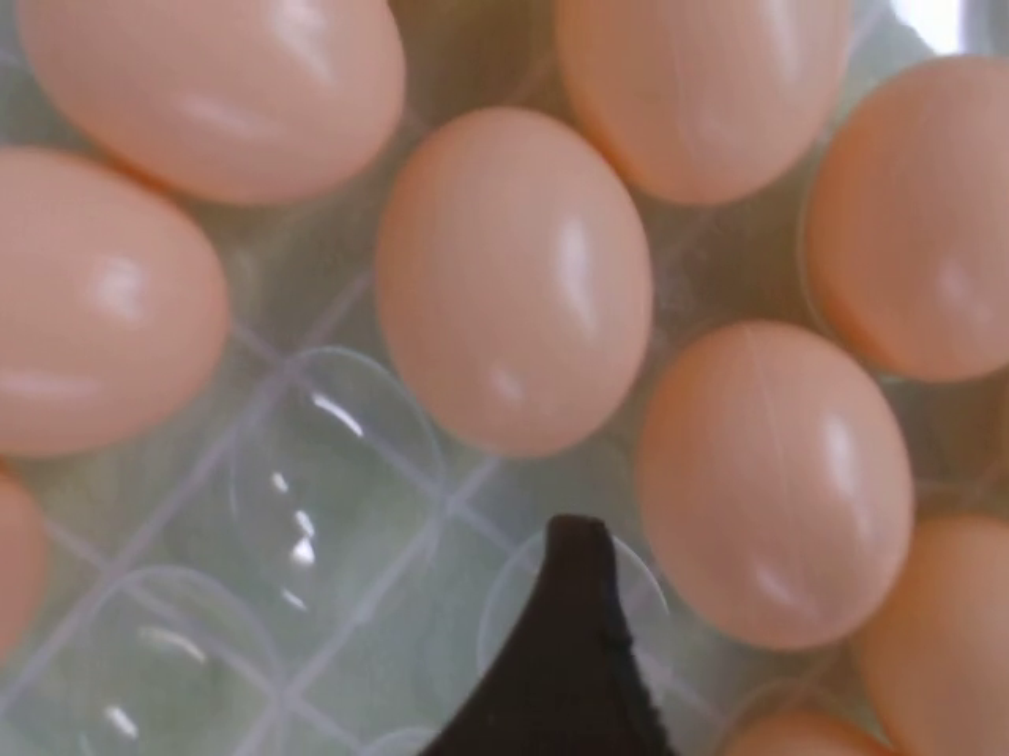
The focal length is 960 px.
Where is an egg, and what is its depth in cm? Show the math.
Pixel: (513, 268)
Edges: (513, 109), (513, 455)
Apparent size = 455 - 109 = 346 px
Physical size ≈ 5.6 cm
Distance from the camera = focal length * physical size / apparent size = 960 * 5.6 / 346 = 15.5 cm
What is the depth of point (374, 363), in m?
0.185
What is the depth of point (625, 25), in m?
0.142
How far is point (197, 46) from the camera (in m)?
0.135
